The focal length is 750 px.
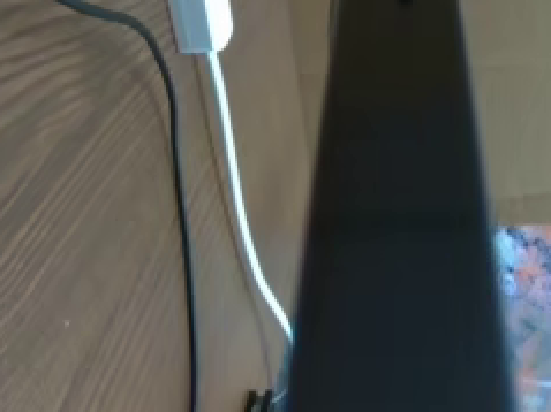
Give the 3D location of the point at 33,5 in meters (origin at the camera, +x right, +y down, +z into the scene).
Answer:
(-0.097, -0.082, 0.339)

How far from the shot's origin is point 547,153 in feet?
3.006

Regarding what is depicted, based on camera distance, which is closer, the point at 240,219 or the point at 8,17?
the point at 8,17

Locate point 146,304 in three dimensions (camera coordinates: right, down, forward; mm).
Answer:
(-69, 56, 432)

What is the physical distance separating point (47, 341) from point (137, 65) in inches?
6.86

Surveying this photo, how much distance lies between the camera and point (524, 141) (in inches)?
36.01

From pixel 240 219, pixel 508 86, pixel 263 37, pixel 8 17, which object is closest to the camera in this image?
pixel 8 17

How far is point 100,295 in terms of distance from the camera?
380 mm

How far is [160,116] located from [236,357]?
21.5 centimetres

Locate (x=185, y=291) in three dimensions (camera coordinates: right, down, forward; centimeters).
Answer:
(-5.5, 5.5, 49.5)

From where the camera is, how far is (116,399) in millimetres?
389

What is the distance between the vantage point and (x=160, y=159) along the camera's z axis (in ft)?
1.527

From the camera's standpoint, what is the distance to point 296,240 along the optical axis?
2.754ft

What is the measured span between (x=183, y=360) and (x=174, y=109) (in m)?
0.155

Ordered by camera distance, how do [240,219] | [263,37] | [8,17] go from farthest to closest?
[263,37] > [240,219] > [8,17]

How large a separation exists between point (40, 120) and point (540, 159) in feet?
2.388

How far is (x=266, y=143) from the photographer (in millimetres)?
729

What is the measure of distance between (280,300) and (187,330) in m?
0.256

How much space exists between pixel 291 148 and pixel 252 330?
0.272 m

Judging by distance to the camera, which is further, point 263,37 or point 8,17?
point 263,37

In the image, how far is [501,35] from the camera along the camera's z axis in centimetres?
86.0

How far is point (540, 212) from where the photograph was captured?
957 millimetres
